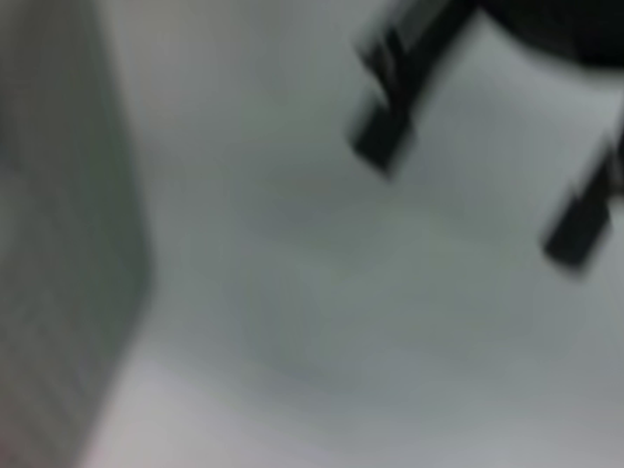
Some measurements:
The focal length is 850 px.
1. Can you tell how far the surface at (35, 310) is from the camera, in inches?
Somewhere near 9.0 in.
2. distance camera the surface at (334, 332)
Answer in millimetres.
It's about 344 mm away.
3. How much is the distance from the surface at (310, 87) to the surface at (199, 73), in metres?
0.052 m
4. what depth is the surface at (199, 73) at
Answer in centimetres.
Somewhere near 40.3 cm.
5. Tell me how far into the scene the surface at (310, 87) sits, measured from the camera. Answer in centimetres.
Looks like 40.2 cm.
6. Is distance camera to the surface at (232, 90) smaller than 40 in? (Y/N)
Y.
